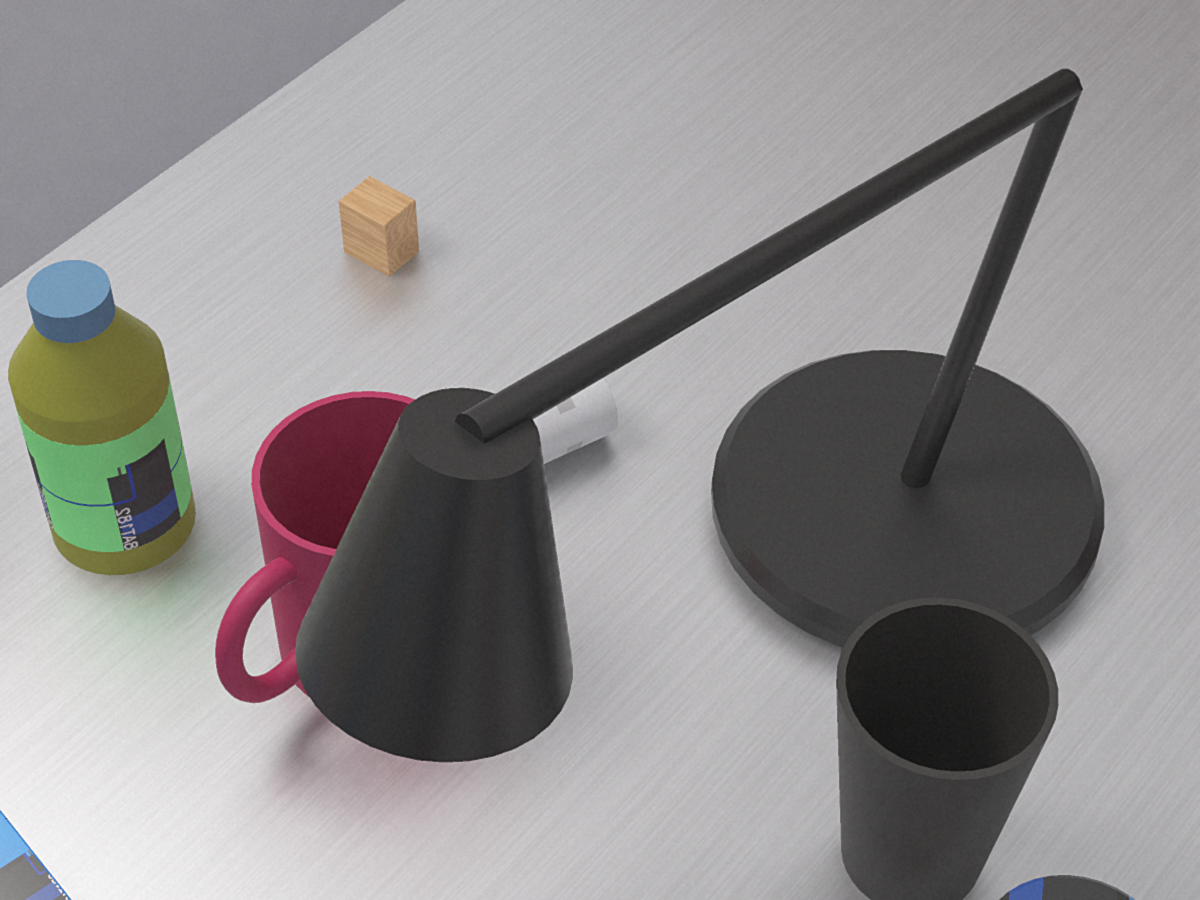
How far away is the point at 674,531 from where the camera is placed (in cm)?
90.4

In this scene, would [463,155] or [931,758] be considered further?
[463,155]

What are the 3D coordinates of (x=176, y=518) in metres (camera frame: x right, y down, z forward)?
(-0.168, 0.027, 0.884)

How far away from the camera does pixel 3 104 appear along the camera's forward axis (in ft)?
3.97

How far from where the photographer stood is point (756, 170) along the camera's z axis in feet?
3.44

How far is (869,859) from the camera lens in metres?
0.77

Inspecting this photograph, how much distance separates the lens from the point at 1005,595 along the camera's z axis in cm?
86.1

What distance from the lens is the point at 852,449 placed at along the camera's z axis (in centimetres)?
91.0

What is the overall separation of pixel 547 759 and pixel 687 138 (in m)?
0.36

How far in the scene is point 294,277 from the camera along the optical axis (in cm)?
99.9

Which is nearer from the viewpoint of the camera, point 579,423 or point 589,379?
point 589,379

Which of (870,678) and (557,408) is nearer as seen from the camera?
(870,678)

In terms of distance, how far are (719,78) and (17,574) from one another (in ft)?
1.40

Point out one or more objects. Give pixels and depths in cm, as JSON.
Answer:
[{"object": "block", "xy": [379, 226], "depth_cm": 97.8}]

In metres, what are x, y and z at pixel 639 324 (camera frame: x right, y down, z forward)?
(0.012, -0.037, 0.659)

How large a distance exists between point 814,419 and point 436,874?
25.3 centimetres

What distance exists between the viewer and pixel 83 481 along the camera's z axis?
0.84 metres

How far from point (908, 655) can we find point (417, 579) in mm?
215
